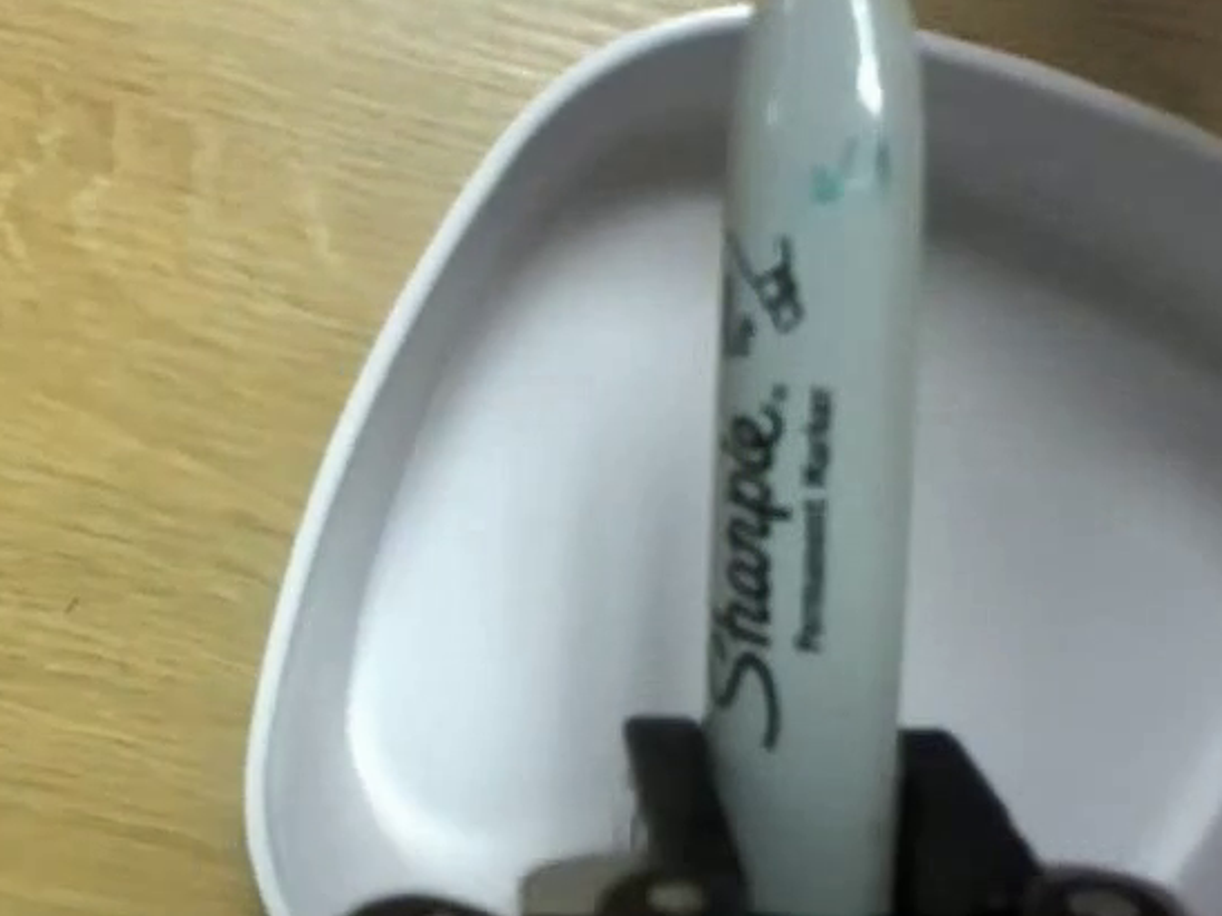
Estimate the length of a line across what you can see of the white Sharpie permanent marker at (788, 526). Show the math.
Physical span ~ 1.8 cm
Edges: (711, 523), (910, 531)
Span in the image = sqrt((910 - 711)**2 + (531 - 523)**2) = 199 px
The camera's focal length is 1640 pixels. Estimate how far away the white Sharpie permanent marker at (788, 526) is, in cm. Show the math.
Depth = focal length * physical span / span in the image = 1640 * 1.8 / 199 = 14.8 cm
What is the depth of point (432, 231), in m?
0.302
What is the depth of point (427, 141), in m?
0.298
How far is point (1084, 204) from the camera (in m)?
0.266
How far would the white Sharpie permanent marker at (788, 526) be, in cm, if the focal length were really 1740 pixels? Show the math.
Depth = focal length * physical span / span in the image = 1740 * 1.8 / 199 = 15.7 cm
